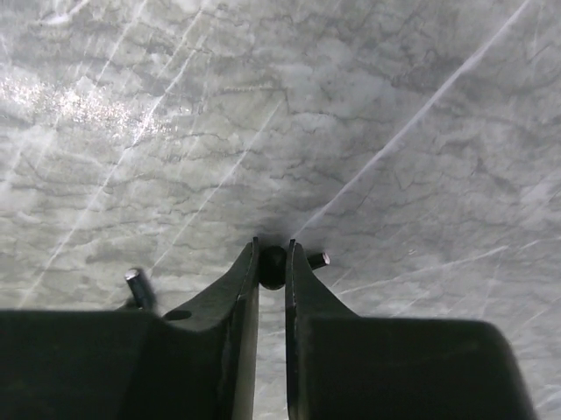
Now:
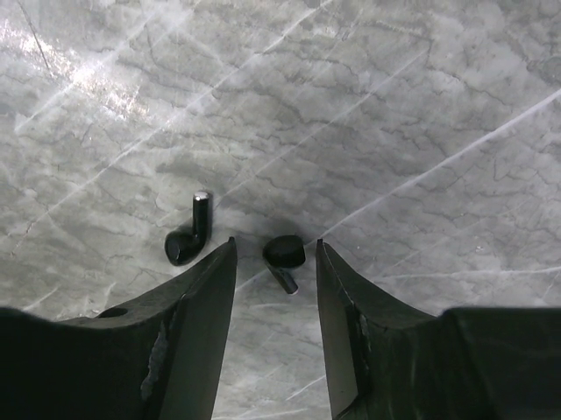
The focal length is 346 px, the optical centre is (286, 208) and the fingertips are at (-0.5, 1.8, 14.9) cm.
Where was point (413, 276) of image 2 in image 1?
[356, 289]
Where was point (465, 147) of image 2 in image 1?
[360, 170]
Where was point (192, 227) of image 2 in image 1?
[134, 299]
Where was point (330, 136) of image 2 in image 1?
[225, 196]
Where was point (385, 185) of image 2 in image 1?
[295, 223]
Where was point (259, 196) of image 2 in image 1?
[184, 260]
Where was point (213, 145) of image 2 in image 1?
[124, 231]
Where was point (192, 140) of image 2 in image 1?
[105, 231]
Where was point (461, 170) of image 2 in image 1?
[364, 190]
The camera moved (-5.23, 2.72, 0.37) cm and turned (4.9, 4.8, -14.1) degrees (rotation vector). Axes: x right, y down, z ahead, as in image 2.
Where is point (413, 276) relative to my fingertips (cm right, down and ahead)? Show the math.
Match in image 1: (356, 289)
Lens distortion: small
Corrected for the turn = (356, 289) rotated by (-4.9, -4.8, 14.1) degrees = (302, 331)
Disparity in x = 302 - 413 = -111 px
Pixels from centre = 302 - 286 = 16 px
Depth = (focal length · move right - pixels from centre · move ahead) / disparity = (346 · (-5.23) - 16 · 0.37) / (-111) = (-1809.58 - 5.92) / (-111) = -1815.5 / (-111) = 16.4 cm
Right of the camera = (x - centre x) · depth / focal length = (413 - 286) · 16.4 / 346 = 6.0 cm
Down from the camera = (y - centre y) · depth / focal length = (276 - 208) · 16.4 / 346 = 3.2 cm
From the fingertips = (right, down, depth) - fingertips = (6.0, 3.2, 16.4) - (-0.5, 1.8, 14.9) = (6.5, 1.4, 1.5) cm
Between the fingers? no
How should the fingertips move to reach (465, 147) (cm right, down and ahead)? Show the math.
Match in image 1: (360, 170)
Lens distortion: small
Corrected for the turn = (360, 170) rotated by (-4.9, -4.8, 14.1) degrees = (333, 215)
Disparity in x = 333 - 465 = -132 px
Pixels from centre = 333 - 286 = 47 px
Depth = (focal length · move right - pixels from centre · move ahead) / disparity = (346 · (-5.23) - 47 · 0.37) / (-132) = (-1809.58 - 17.39) / (-132) = -1826.97 / (-132) = 13.8 cm
Right of the camera = (x - centre x) · depth / focal length = (465 - 286) · 13.8 / 346 = 7.1 cm
Down from the camera = (y - centre y) · depth / focal length = (147 - 208) · 13.8 / 346 = -2.4 cm
From the fingertips = (right, down, depth) - fingertips = (7.1, -2.4, 13.8) - (-0.5, 1.8, 14.9) = (7.6, -4.2, -1.1) cm
Between the fingers? no
